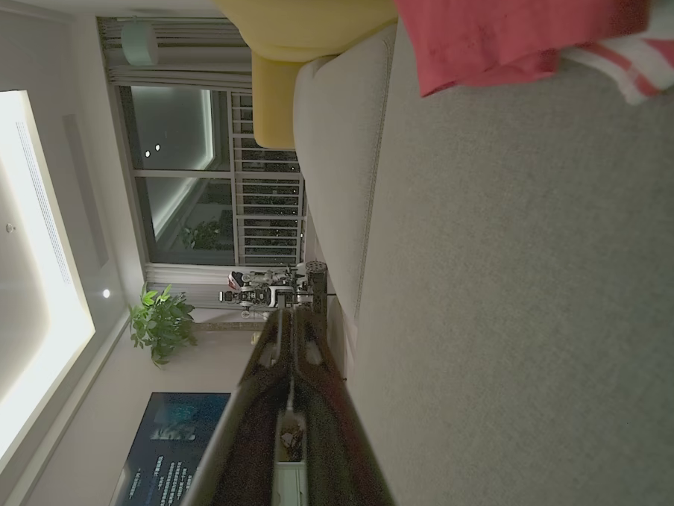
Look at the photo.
the spot at pixel column 212, row 339 or the spot at pixel column 171, row 413 farther away ... the spot at pixel column 212, row 339
the spot at pixel column 83, row 372 depth (from camera) ... 312 cm
distance from camera to the spot at pixel column 2, row 80 ... 232 cm
deeper object, the spot at pixel column 282, row 184 vs the spot at pixel column 3, row 87 ... the spot at pixel column 282, row 184
the spot at pixel column 280, row 11 z distance from camera ... 58 cm
